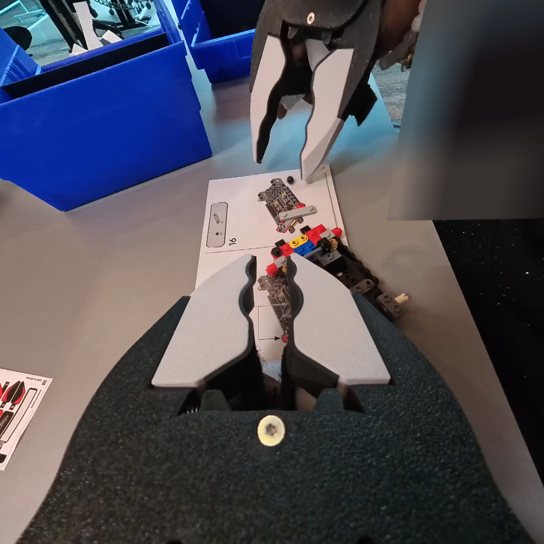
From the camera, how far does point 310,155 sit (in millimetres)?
198

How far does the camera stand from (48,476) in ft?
0.457

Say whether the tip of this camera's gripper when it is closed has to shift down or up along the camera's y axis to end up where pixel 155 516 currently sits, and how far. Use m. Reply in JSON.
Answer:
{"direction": "down", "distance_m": 0.050}

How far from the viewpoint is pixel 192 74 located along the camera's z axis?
1.305ft

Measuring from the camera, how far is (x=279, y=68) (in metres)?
0.187

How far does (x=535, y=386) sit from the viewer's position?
0.133 meters

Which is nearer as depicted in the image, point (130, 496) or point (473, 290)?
point (130, 496)

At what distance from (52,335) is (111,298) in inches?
2.03

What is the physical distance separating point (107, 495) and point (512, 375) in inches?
7.87

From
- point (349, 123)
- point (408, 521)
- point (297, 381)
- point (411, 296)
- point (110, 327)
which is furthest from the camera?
point (349, 123)

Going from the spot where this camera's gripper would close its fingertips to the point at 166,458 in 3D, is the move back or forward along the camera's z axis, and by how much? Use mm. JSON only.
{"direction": "back", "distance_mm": 98}

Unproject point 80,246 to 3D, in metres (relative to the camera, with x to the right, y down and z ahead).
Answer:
(-0.195, -0.026, 0.233)

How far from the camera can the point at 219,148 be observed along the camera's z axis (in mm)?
282

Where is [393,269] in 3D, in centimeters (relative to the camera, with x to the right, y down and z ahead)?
(9.2, -0.2, 17.3)

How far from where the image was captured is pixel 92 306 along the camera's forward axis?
0.196 metres

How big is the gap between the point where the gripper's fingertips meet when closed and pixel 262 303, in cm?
4.4

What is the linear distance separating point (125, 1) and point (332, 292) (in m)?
4.727

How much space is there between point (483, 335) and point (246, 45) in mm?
432

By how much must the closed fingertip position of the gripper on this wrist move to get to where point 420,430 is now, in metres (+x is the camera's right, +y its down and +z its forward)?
(0.035, 0.045, -0.091)

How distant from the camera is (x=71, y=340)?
0.183 metres

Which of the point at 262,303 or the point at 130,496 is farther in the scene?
the point at 262,303

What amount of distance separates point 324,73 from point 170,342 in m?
0.211

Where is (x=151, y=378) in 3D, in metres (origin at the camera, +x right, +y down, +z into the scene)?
(-0.034, 0.030, 0.065)

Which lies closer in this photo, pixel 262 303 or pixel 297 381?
pixel 297 381

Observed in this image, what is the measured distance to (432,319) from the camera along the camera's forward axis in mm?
152

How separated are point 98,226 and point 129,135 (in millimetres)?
99

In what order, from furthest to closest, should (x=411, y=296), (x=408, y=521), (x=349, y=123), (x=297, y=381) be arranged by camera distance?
(x=349, y=123)
(x=411, y=296)
(x=297, y=381)
(x=408, y=521)
